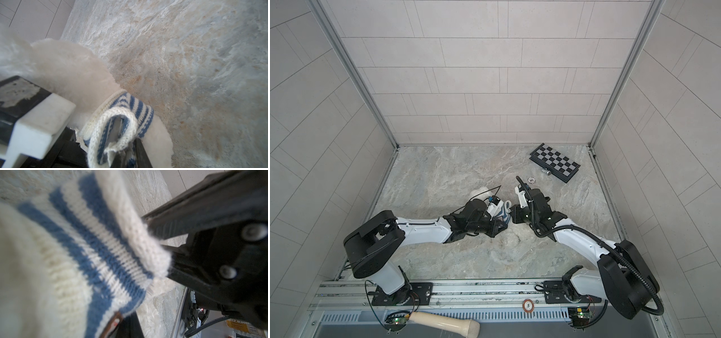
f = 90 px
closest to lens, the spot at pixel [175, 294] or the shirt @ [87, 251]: the shirt @ [87, 251]
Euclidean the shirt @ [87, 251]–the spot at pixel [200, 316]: 43.8 cm
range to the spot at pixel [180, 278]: 6.4 cm
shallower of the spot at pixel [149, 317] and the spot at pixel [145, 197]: the spot at pixel [149, 317]
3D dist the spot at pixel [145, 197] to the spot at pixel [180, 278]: 29.0 cm
